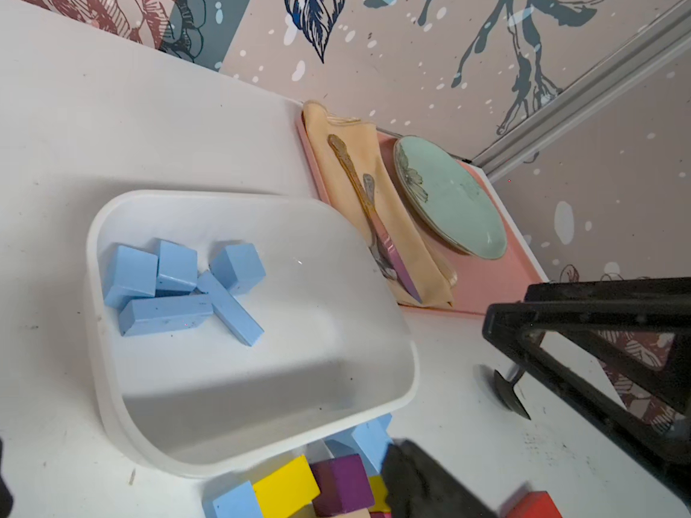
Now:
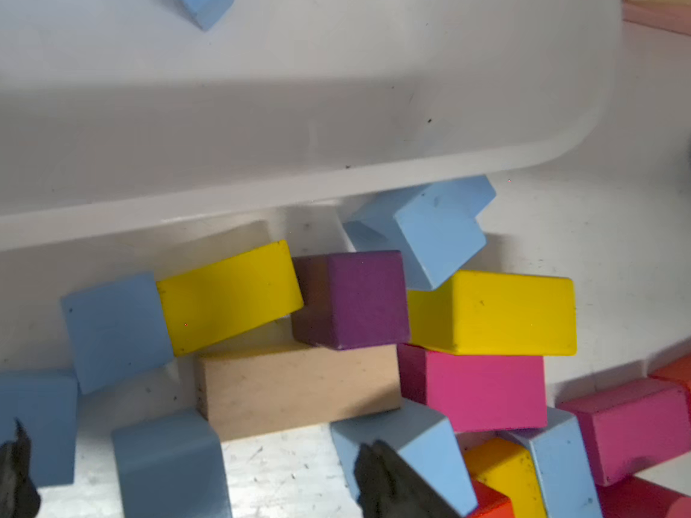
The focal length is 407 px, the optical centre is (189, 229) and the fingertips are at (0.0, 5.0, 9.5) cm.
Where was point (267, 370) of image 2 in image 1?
out of view
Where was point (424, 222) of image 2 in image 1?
[364, 437]
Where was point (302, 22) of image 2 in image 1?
[285, 334]
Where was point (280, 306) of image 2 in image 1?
[310, 493]
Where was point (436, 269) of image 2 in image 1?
[377, 462]
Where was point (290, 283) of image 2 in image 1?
[311, 479]
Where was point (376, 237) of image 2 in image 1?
[345, 447]
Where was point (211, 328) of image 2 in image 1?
[280, 511]
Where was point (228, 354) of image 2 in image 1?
out of view
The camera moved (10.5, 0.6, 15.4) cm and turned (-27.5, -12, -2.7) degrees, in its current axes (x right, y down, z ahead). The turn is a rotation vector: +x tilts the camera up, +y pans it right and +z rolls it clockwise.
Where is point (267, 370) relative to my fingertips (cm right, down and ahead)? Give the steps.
Match in image 1: out of view, so can't triangulate
Estimated depth ≈ 13.8 cm
Right of the camera ≈ 2.6 cm
Down from the camera ≈ 4.5 cm
Offset = (right, down, depth) − fingertips = (2.6, 4.5, 13.8) − (0.0, 5.0, 9.5) = (2.6, -0.5, 4.3) cm
Is that point where the fingertips would close? no
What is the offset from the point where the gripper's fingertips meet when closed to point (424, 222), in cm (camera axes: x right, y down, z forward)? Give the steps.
Match in image 1: (364, 437)
Lens distortion: small, but non-square pixels can throw off triangulation
Estimated depth ≈ 14.2 cm
Right of the camera = (x − centre x) × depth ÷ focal length = (424 − 189) × 14.2 ÷ 407 = 8.2 cm
Down from the camera = (y − centre y) × depth ÷ focal length = (222 − 229) × 14.2 ÷ 407 = -0.2 cm
Offset = (right, down, depth) − fingertips = (8.2, -0.2, 14.2) − (0.0, 5.0, 9.5) = (8.2, -5.2, 4.7) cm
Is that point where the fingertips would close? no
